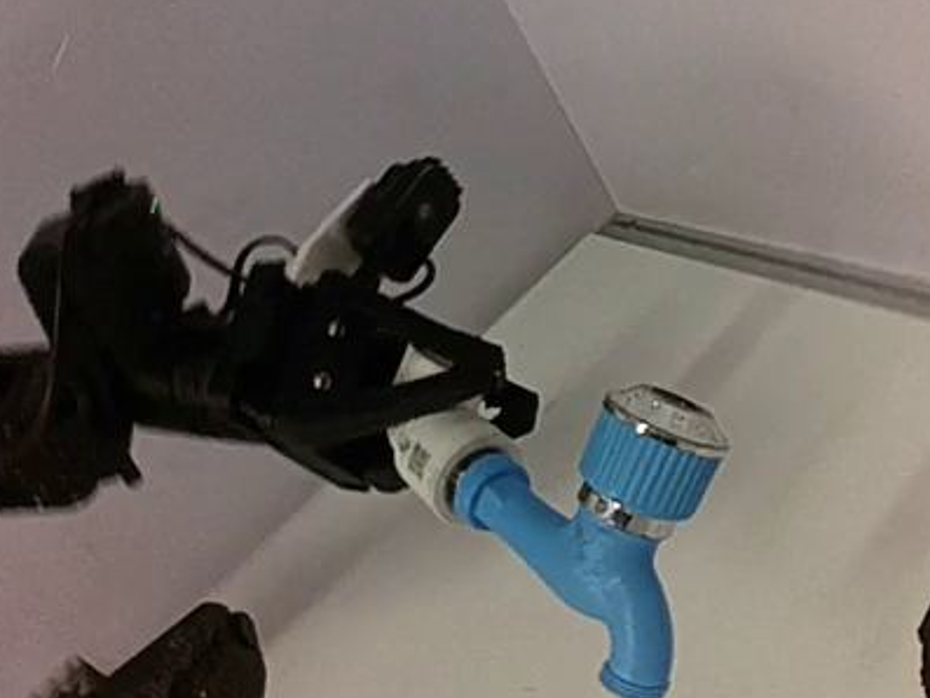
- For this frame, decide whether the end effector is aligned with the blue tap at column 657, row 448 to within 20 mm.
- No
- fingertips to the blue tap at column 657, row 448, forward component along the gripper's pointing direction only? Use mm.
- 108 mm ahead.
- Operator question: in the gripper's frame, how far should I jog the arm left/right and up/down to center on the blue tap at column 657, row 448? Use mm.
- It's 18 mm to the right and 57 mm down in the gripper's frame.
